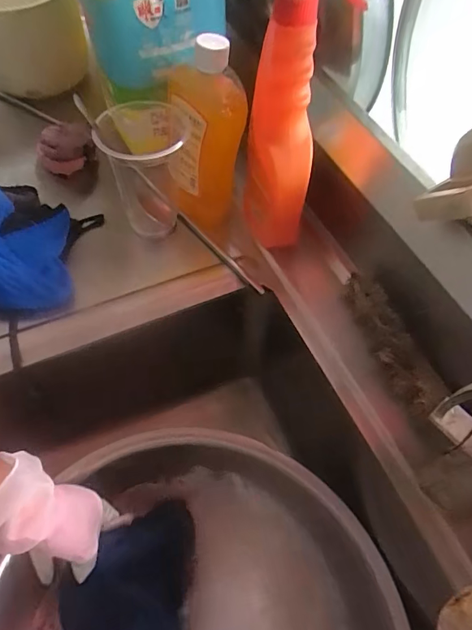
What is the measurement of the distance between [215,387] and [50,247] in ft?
0.985

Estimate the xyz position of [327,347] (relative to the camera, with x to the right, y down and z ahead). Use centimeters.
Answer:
(8.3, 3.0, 41.4)

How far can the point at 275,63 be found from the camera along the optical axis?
34.6cm

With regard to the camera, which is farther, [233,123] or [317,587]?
[317,587]

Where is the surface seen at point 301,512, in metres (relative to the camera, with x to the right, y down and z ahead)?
(0.072, 0.224, 0.506)

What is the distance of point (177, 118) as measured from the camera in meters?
0.412

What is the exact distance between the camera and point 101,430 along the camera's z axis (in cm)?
59.6

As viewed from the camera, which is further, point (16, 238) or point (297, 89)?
point (16, 238)

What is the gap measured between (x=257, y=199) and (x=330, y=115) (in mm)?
138

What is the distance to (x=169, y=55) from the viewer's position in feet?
1.364

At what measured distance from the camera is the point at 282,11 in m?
0.322

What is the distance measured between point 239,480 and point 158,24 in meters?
0.487

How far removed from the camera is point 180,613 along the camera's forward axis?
1.523 ft

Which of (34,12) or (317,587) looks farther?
(34,12)

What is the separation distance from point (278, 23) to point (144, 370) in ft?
1.359

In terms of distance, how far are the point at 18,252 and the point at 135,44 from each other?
23.1 cm

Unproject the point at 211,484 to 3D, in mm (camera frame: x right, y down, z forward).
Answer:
(-31, 204, 531)

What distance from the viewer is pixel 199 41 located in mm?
380

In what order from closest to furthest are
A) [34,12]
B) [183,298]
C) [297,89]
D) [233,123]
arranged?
[297,89], [233,123], [183,298], [34,12]

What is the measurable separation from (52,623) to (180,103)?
1.785 ft

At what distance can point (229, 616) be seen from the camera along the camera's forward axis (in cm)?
47.3

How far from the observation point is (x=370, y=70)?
449mm

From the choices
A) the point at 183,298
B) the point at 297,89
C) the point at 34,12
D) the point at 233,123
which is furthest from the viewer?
the point at 34,12
